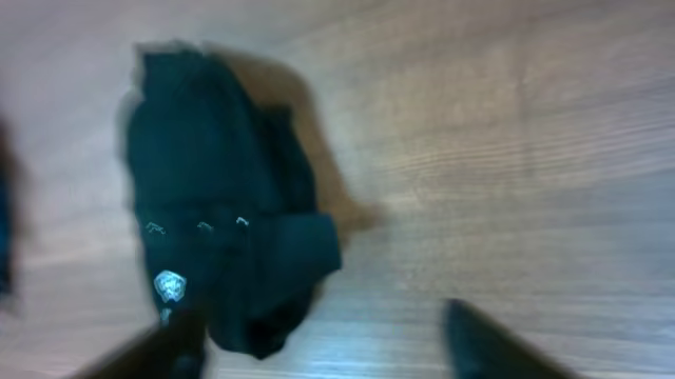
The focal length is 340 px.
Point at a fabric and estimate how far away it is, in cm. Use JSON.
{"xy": [239, 240], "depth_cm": 24.1}
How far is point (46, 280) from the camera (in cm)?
44.2
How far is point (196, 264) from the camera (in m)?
0.258
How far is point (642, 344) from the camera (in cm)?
20.3
